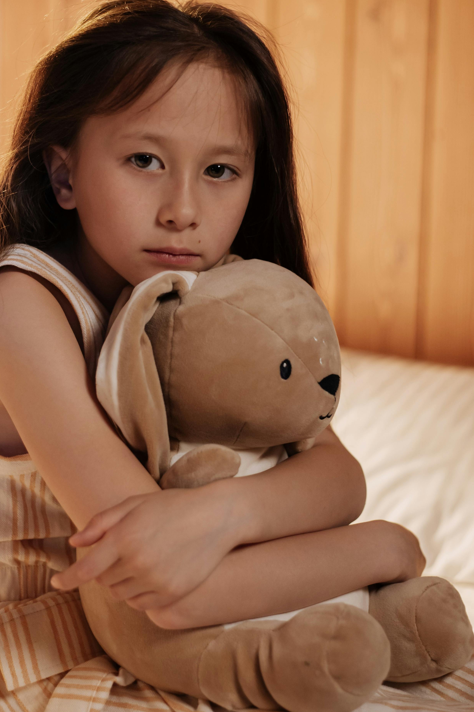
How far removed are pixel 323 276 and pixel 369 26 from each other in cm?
58

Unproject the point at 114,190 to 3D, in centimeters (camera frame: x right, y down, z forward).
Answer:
(-11, -15, 78)

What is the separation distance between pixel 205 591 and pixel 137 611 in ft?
0.26

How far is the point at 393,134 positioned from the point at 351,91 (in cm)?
14

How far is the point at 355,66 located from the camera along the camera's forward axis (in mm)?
1967

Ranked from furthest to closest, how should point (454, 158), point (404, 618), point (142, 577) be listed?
point (454, 158) > point (404, 618) > point (142, 577)

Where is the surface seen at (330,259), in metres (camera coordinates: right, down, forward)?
(0.23, -0.23, 2.08)

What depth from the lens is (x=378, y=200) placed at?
2.01 meters

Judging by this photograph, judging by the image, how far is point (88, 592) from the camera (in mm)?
751

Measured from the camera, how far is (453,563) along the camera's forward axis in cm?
126

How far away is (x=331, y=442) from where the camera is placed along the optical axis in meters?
0.86

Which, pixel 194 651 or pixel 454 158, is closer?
pixel 194 651

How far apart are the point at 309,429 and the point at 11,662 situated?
33 centimetres

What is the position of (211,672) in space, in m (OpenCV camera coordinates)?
(-0.02, 0.24, 0.67)

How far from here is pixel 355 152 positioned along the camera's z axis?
2000 mm

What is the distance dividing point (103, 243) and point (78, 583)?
0.33 m

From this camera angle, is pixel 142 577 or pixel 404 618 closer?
pixel 142 577

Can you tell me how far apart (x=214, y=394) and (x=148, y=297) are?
0.09 m

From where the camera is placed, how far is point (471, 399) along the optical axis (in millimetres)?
1621

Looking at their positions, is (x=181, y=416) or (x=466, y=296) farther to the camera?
(x=466, y=296)

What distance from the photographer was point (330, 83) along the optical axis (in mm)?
1989

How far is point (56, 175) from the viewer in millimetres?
855

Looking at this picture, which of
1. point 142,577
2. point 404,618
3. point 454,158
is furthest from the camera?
point 454,158
